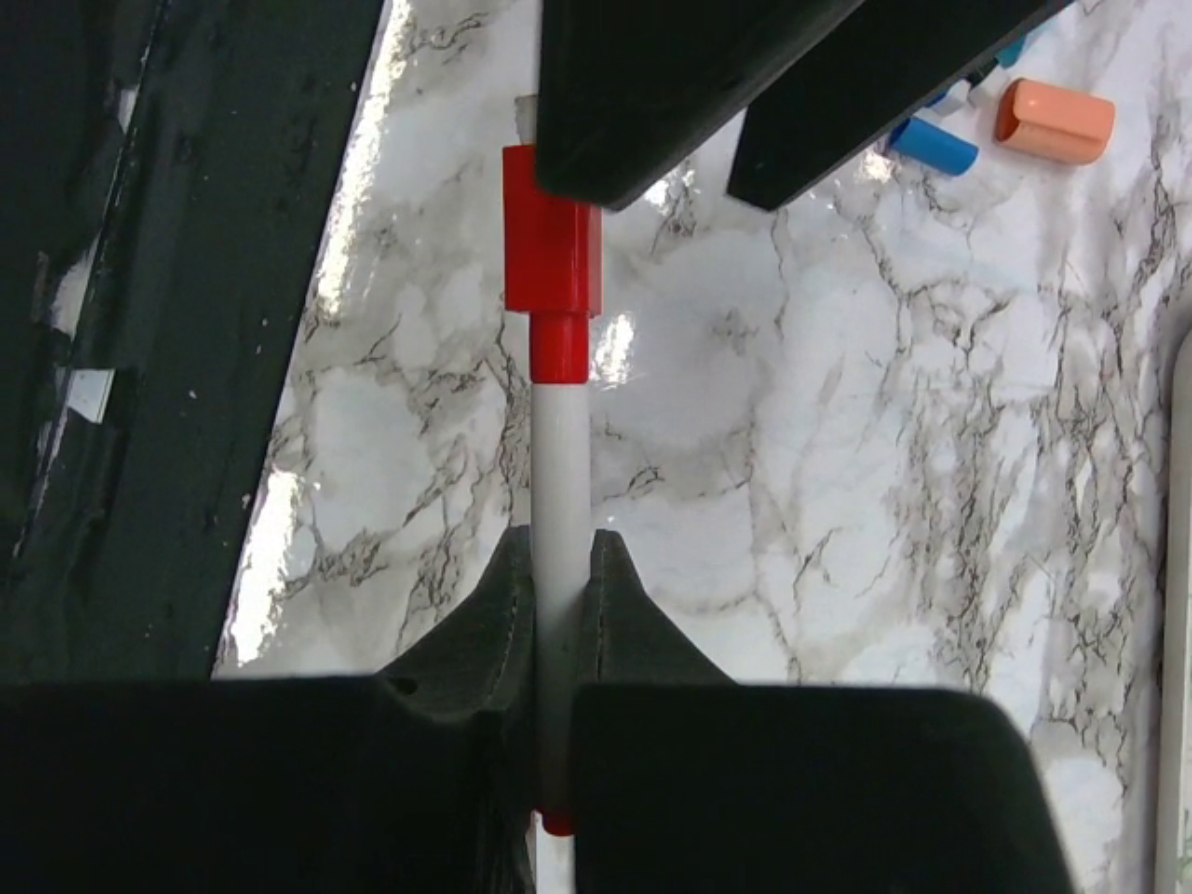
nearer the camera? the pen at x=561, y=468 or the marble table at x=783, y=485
The pen is nearer the lens.
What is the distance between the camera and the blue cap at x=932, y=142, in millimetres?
260 mm or so.
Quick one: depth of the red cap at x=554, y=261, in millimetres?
It's about 102 mm away.
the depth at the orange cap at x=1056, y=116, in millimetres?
Its depth is about 260 mm.
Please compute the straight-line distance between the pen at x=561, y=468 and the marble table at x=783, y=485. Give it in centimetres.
approx 17.3 cm
